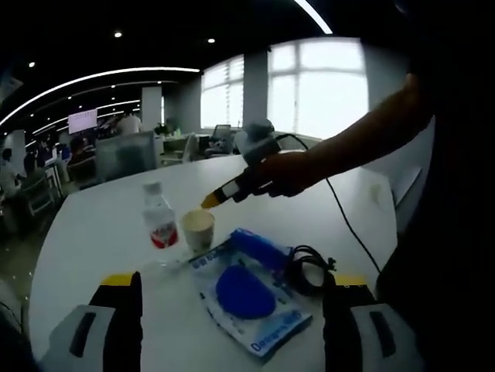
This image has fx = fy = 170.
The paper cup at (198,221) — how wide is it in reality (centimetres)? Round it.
5 centimetres
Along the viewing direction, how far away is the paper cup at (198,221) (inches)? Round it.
12 inches
